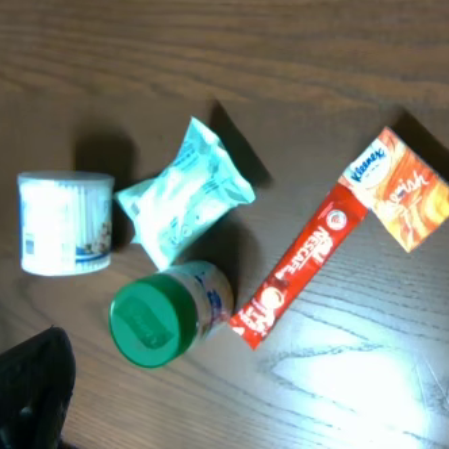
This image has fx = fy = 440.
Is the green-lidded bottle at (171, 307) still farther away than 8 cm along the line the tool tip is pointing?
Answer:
yes
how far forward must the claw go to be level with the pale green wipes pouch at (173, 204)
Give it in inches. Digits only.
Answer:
10.2
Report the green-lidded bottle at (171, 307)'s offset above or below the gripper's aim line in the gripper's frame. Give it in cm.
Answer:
12.4 down
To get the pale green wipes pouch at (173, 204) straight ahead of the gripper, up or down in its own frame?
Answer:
down
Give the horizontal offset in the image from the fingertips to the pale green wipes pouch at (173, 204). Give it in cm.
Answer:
9.7 left
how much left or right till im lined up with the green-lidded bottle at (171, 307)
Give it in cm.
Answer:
8.4 left
